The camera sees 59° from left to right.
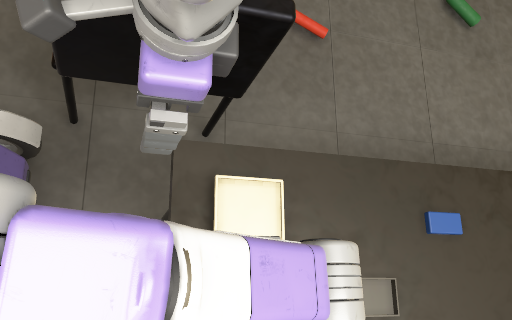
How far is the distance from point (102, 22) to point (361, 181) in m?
0.65

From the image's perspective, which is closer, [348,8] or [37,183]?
[37,183]

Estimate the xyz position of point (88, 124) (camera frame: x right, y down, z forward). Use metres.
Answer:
(-0.607, -0.129, 1.625)

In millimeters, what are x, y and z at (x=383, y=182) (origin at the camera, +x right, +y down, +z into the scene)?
(290, 51, 1020)

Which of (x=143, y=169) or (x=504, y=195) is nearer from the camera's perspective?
(x=504, y=195)

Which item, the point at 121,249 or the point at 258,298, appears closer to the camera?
the point at 121,249

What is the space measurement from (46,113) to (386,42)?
1.55 meters

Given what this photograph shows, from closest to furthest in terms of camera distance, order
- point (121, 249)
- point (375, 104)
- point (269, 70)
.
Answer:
1. point (121, 249)
2. point (269, 70)
3. point (375, 104)

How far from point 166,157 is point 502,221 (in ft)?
3.66

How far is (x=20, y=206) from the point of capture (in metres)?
0.20

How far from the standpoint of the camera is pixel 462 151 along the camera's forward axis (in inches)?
84.36

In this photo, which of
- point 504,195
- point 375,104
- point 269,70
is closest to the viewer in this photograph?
point 504,195

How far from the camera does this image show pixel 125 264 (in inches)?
8.20

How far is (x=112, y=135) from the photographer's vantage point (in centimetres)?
164.1

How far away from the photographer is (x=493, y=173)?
1131mm

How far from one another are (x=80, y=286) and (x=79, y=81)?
1.61m

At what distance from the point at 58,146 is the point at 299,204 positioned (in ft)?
3.33

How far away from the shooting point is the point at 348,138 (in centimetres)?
196.0

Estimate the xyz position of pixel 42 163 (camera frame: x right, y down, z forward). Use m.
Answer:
(-0.733, 0.012, 1.540)

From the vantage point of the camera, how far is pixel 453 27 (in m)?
2.36

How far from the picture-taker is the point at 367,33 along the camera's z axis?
7.086ft

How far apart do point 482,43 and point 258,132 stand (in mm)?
1417

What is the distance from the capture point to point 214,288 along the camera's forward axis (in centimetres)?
24.8
